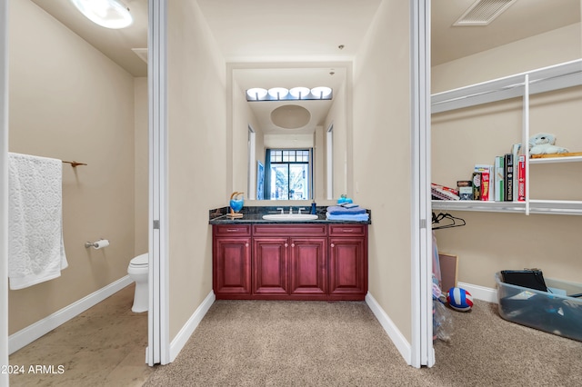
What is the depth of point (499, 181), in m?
2.03
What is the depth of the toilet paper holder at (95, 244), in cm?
232.0
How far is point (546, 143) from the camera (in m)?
1.95
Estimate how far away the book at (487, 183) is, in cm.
209.0
